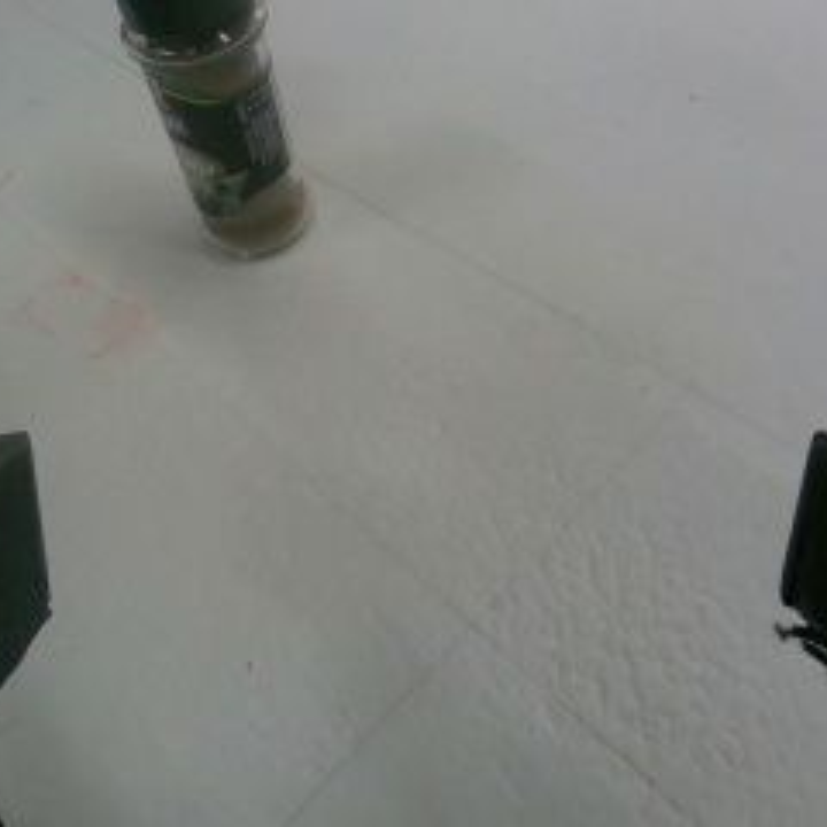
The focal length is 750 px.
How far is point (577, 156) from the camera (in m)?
0.270
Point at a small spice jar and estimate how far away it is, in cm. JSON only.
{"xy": [218, 115], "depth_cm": 21.8}
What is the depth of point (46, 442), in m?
0.233
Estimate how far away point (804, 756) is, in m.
0.156
